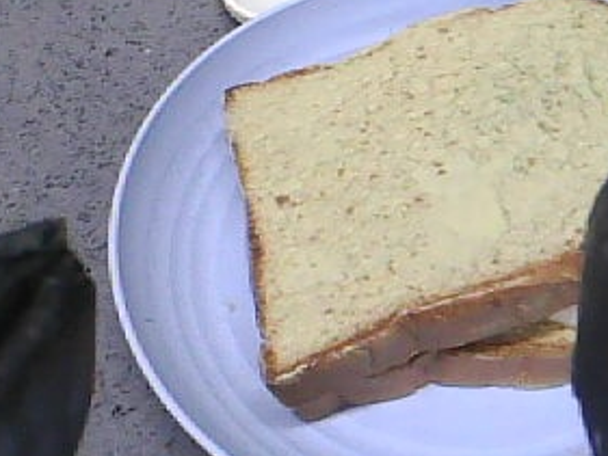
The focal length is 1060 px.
Give me the range from the camera to the point at [29, 111]. Use centimeters. Reply in plain English.
From where the picture was taken, the point at [29, 111] is about 41.7 cm away.
How far away does the point at [351, 452] sit from the point where this was shot, in centimeters? Reply in plain English.
From where the picture was taken, the point at [351, 452] is about 31.8 cm away.
Tell me how far into the scene the point at [154, 230] sits, measured from the camera. Use centimeters. Reply in plain English.
From the lens, the point at [154, 230] is about 35.5 cm away.
depth of the point at [193, 385]
Use centimeters. Reply in plain English.
Along the camera's viewing axis, the point at [193, 385] is 32.1 cm out.
Let me know whether the point at [474, 59] is farther from the camera than 20 cm.
Yes
How much distance separates the camera from the point at [578, 351], in centimeters? Reply in plain English.
As far as I can tell, the point at [578, 351] is 11.7 cm from the camera.
The point at [474, 59] is how far from the point at [154, 230], in centimeters? Reply in plain English.
From the point at [154, 230] to the point at [474, 59] it is 11.9 cm.
I want to know how far the point at [319, 340] is from the camera. Use centimeters. Reply in plain English.
The depth of the point at [319, 340] is 30.3 cm.
